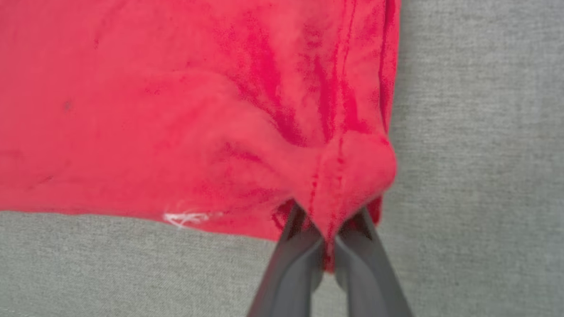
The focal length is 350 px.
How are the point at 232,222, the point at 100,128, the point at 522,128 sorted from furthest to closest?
the point at 100,128, the point at 232,222, the point at 522,128

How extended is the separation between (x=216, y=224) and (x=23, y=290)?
0.464ft

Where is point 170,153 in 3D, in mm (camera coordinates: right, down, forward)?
(-53, -2, 175)

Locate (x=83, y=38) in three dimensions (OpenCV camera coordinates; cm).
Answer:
(-10.6, -6.5, 20.1)

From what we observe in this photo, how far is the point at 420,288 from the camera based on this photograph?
13.8 cm

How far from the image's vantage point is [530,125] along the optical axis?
128 millimetres

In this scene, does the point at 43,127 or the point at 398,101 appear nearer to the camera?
the point at 398,101

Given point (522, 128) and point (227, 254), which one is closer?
point (522, 128)

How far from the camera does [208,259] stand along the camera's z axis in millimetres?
173

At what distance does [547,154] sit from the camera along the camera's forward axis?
4.94 inches

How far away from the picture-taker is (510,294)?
127 mm

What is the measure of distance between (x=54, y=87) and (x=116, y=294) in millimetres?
117

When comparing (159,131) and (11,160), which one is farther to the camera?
(11,160)

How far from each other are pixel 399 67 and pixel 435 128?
3.1 cm

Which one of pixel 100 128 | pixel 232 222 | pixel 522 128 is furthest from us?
pixel 100 128

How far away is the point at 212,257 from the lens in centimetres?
17.2

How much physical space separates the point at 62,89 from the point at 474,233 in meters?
0.218

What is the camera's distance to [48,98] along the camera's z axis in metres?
0.203

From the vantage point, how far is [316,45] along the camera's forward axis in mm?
155

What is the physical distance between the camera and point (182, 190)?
6.74 inches

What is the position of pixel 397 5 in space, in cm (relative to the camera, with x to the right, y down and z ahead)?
(5.0, -6.6, 14.7)

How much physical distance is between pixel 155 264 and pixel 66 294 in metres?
0.067

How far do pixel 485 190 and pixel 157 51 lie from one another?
16.7 cm
